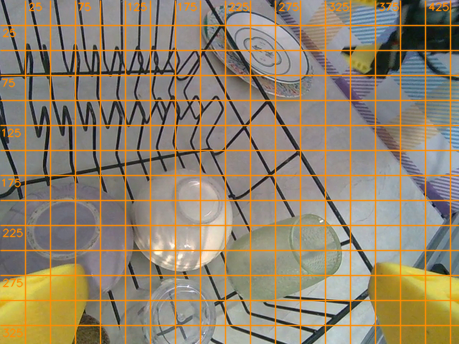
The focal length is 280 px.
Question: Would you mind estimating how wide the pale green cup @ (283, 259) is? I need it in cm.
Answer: 6.5 cm

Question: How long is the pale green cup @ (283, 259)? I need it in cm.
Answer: 12.2 cm

